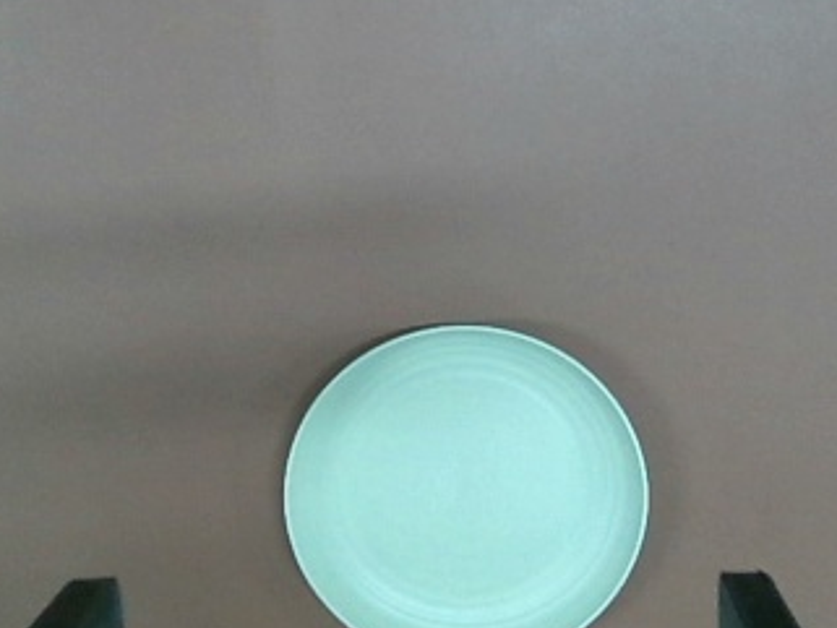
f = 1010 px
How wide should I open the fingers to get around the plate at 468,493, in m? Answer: Best guess: 0.22 meters.
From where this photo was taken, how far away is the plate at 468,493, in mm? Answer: About 637 millimeters.
